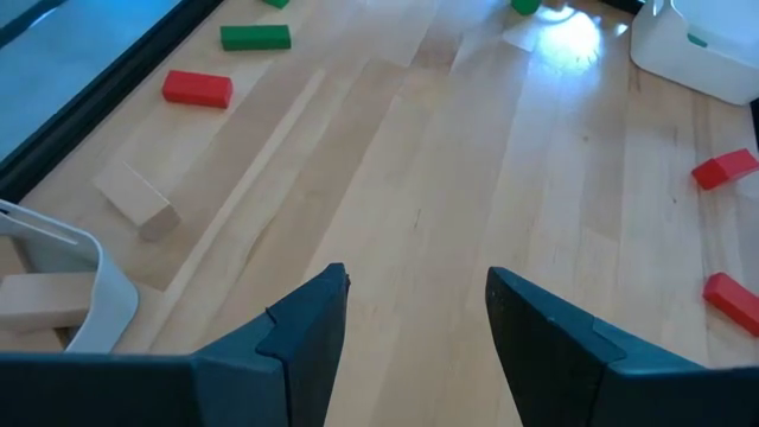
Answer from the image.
Query: In the horizontal range covered by the plain tan wooden block at x=122, y=185 and the green block at x=254, y=37, is the plain tan wooden block at x=122, y=185 at the left or right end?
Result: Left.
Query: If the green block at x=254, y=37 is going to bump into the plain tan wooden block at x=122, y=185 by moving sideways, it has to move which way in the picture, right or left?
Result: Left.
Query: Viewing this photo on a small screen that starts at the top and scrolls down, which of the green block at x=254, y=37 or the plain tan wooden block at x=122, y=185 comes into view last?
Result: The plain tan wooden block.
